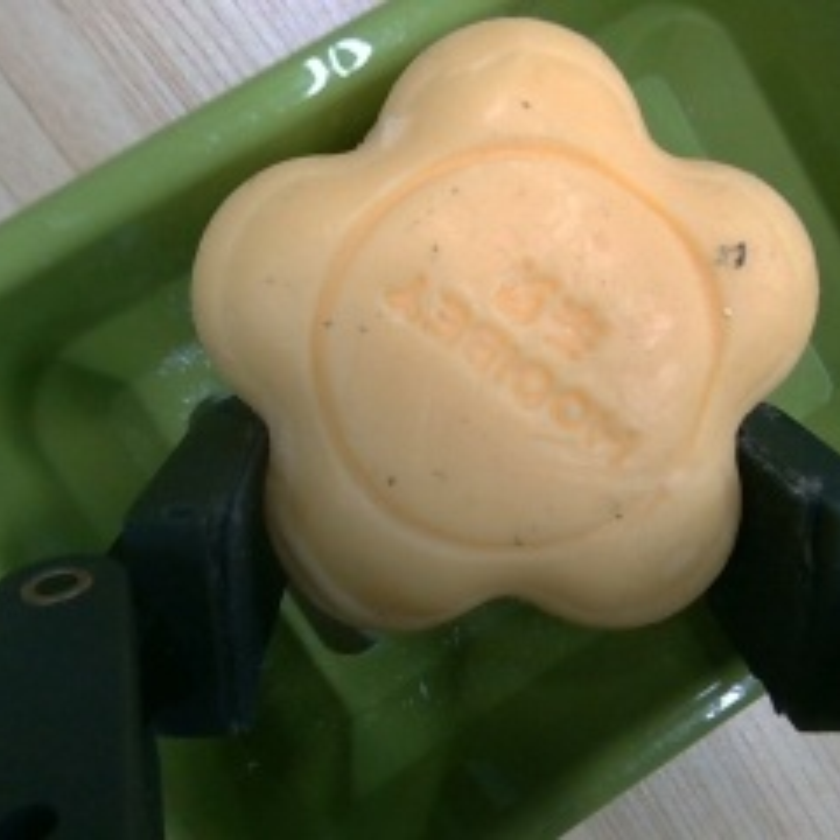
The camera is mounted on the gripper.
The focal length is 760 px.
Can I get the width of the flower-shaped orange soap bar?
=> 58 mm
distance from camera to the green dish?
=> 103 mm
Where along the depth axis is the flower-shaped orange soap bar, counting from the camera?
=> 64 mm
